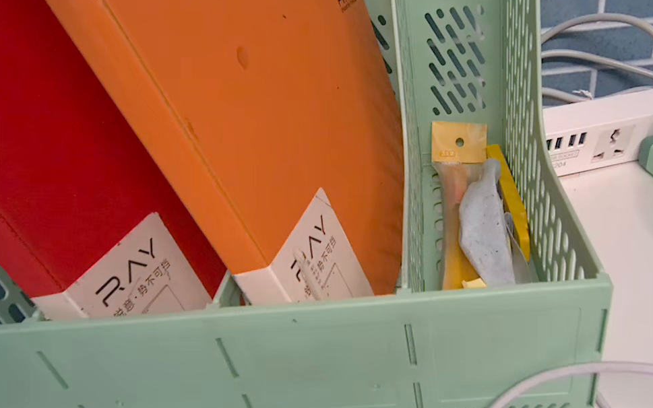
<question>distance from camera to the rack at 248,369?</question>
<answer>Close to 8.5 in.</answer>
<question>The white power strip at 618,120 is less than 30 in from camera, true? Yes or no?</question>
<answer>yes</answer>
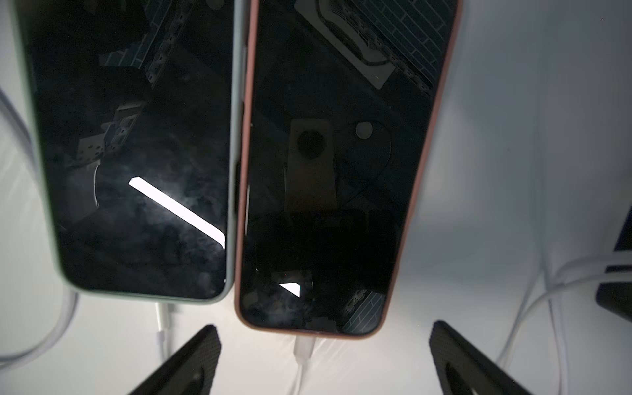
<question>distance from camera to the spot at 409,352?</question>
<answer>Close to 5.0 in.</answer>
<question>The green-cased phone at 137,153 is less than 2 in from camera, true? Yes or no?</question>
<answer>no</answer>
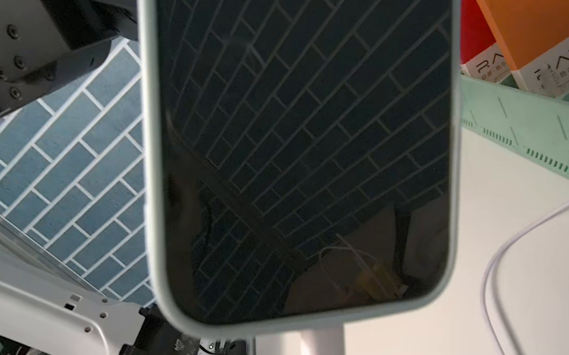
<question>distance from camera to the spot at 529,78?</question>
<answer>Close to 13.5 in.</answer>
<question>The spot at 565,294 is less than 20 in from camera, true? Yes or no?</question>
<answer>yes</answer>
